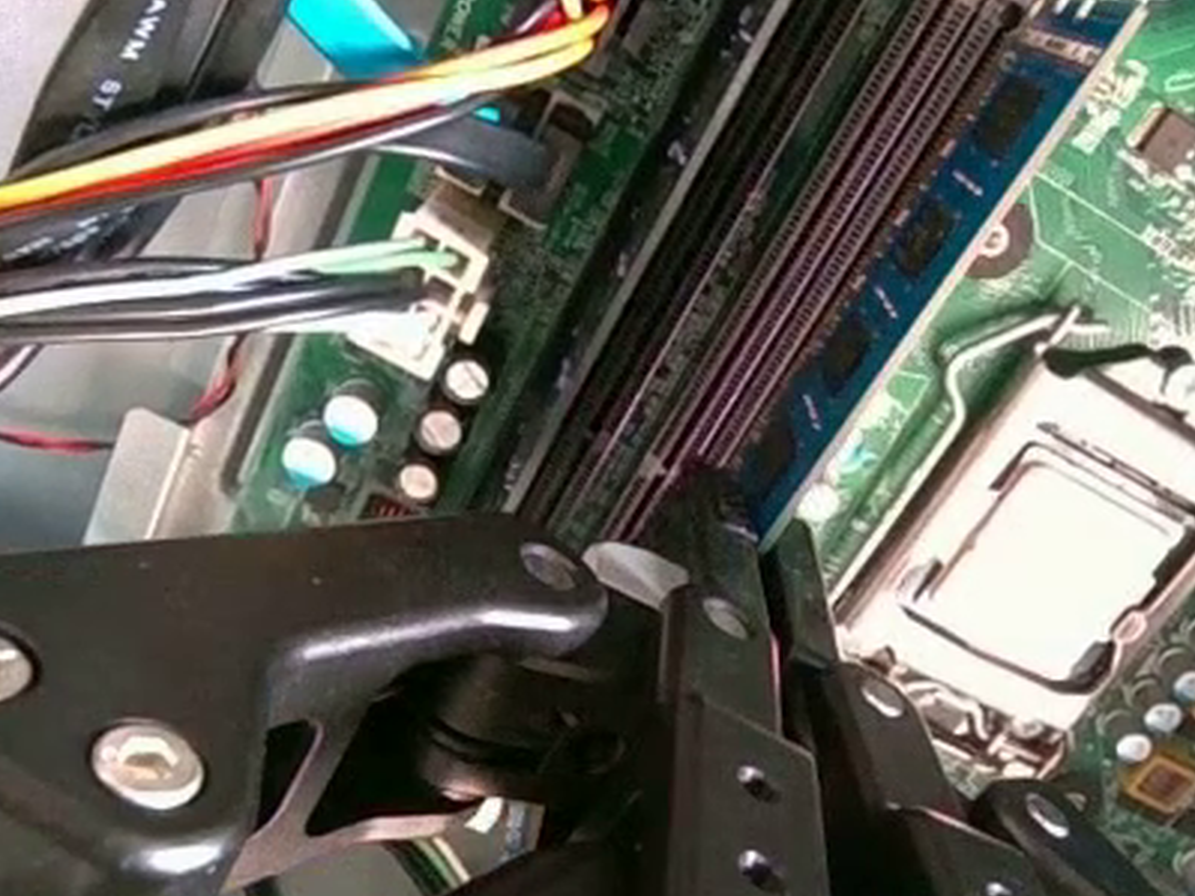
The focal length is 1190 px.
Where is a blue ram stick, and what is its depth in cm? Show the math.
Position in the image: (1052, 58)
Endpoints: (753, 509), (1091, 3)
Size in the image = √((1091 - 753)² + (509 - 3)²) = 609 px
Actual size ≈ 7.4 cm
Depth = focal length · actual size / size in the image = 1190 · 7.4 / 609 = 14.5 cm
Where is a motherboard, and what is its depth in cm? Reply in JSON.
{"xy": [1145, 328], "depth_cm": 17.3}
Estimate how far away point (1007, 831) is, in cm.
11.7
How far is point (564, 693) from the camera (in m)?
0.114
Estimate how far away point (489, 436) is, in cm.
17.3
